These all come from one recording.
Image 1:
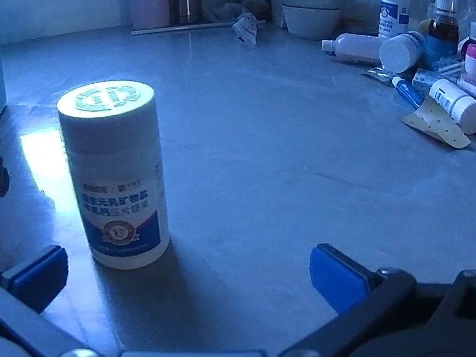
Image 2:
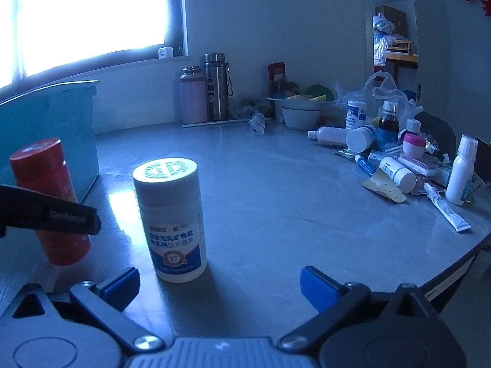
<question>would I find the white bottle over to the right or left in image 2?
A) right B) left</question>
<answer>B</answer>
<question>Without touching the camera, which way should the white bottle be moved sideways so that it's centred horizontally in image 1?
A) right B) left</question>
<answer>A</answer>
